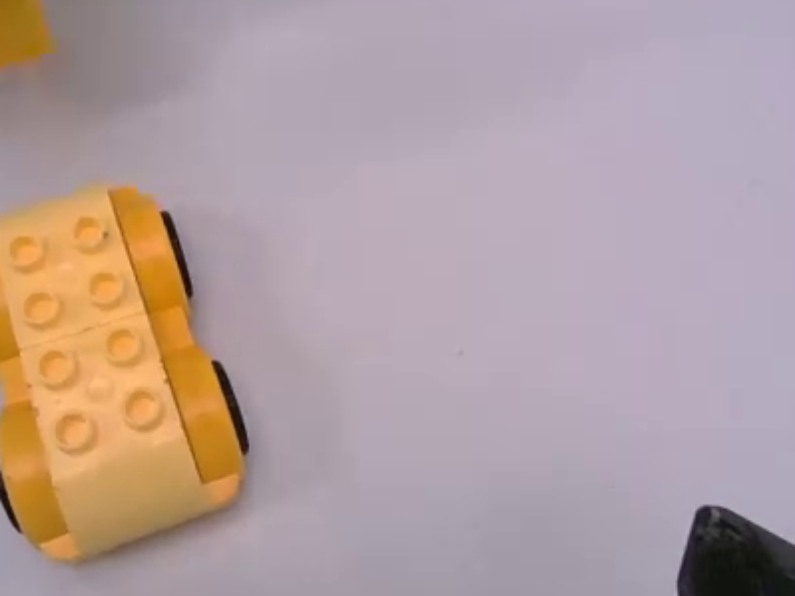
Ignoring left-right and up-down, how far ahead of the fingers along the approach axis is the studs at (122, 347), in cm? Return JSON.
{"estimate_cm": 9.1}
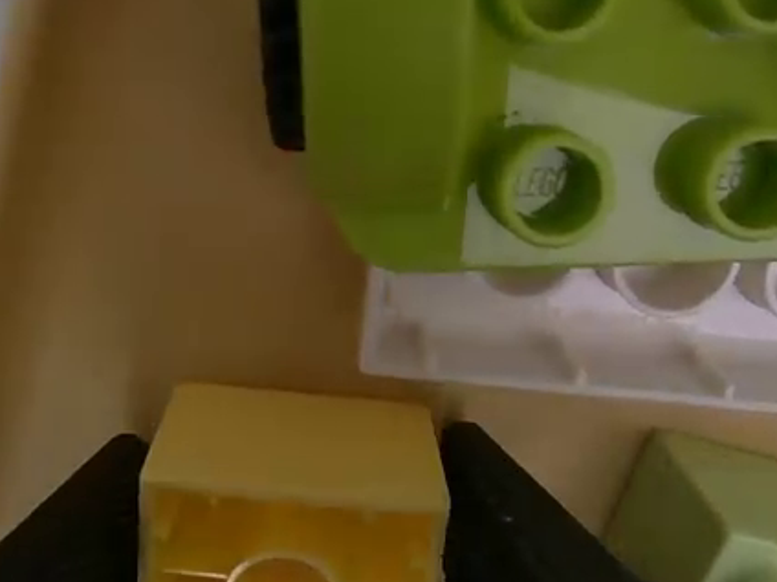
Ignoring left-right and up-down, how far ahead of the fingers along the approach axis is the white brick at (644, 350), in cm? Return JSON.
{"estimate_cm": 0.5}
